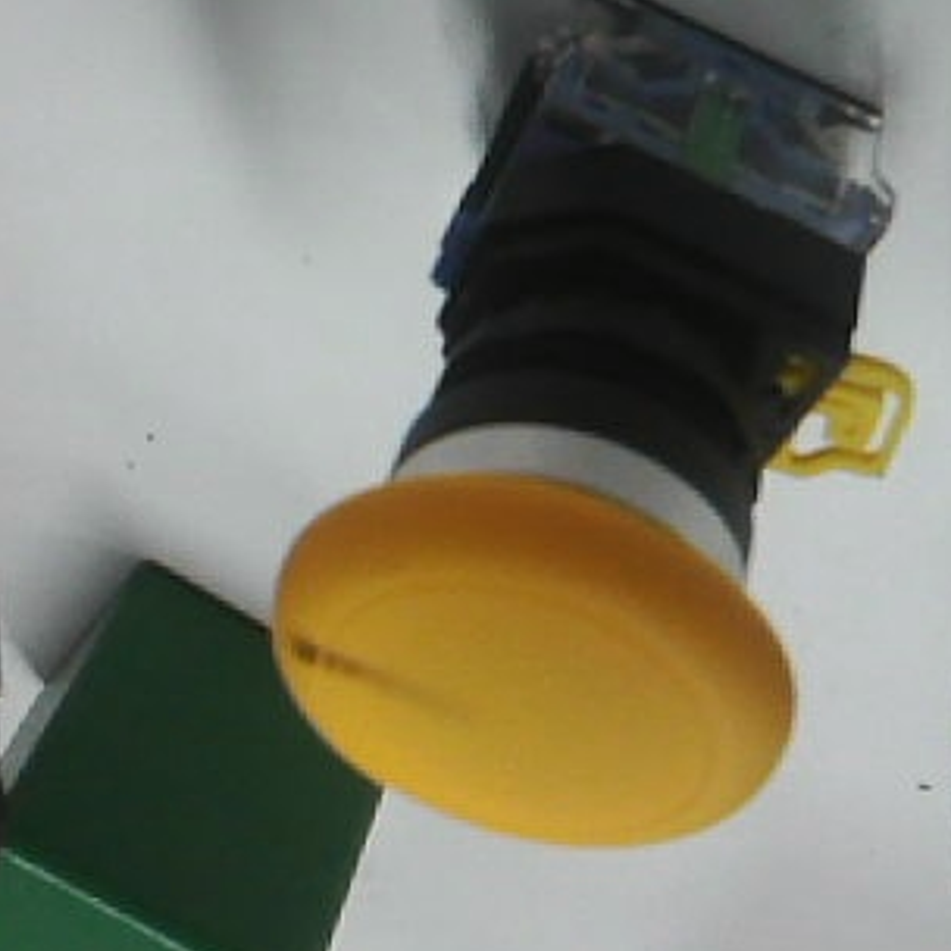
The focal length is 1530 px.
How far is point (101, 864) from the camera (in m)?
0.200
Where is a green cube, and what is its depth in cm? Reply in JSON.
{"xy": [189, 830], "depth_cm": 20.9}
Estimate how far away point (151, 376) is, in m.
0.203
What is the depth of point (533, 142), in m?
0.134
